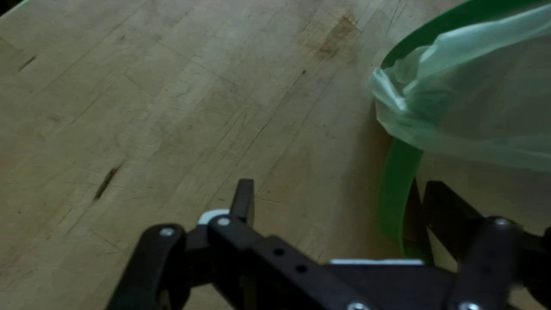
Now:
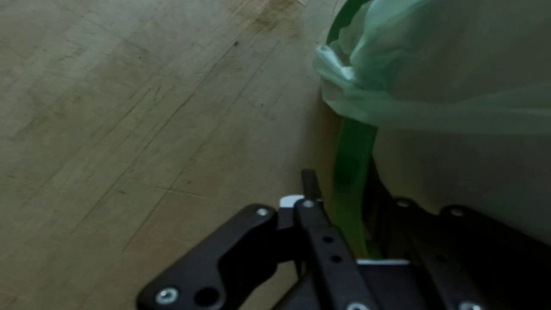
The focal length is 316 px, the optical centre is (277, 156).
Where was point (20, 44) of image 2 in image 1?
[150, 86]
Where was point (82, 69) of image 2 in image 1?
[191, 103]
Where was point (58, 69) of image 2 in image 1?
[175, 104]
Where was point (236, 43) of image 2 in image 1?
[303, 71]
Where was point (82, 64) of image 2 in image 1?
[192, 99]
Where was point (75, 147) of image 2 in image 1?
[189, 165]
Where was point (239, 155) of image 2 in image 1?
[306, 169]
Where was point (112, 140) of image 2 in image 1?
[214, 159]
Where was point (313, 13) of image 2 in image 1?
[369, 37]
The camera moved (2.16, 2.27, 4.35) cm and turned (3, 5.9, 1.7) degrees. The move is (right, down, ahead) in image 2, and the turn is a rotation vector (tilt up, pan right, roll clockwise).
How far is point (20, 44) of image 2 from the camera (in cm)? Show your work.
Same point in image 1: (150, 86)
Lens distortion: small
With the camera's turn undone = (150, 86) rotated by (-3, -5.9, -1.7) degrees = (110, 105)
Parallax in x = 110 - 20 = 90 px
Pixels from centre = 110 - 277 = -167 px
Depth = (focal length * move right - pixels from centre * move ahead) / parallax = (316 * 2.16 - (-167) * 4.35) / 90 = (682.56 - (-726.45)) / 90 = 1409.01 / 90 = 15.7 cm
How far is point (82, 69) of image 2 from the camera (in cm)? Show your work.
Same point in image 1: (191, 103)
Lens distortion: small
With the camera's turn undone = (191, 103) rotated by (-3, -5.9, -1.7) degrees = (154, 121)
Parallax in x = 154 - 82 = 72 px
Pixels from centre = 154 - 277 = -123 px
Depth = (focal length * move right - pixels from centre * move ahead) / parallax = (316 * 2.16 - (-123) * 4.35) / 72 = (682.56 - (-535.05)) / 72 = 1217.61 / 72 = 16.9 cm
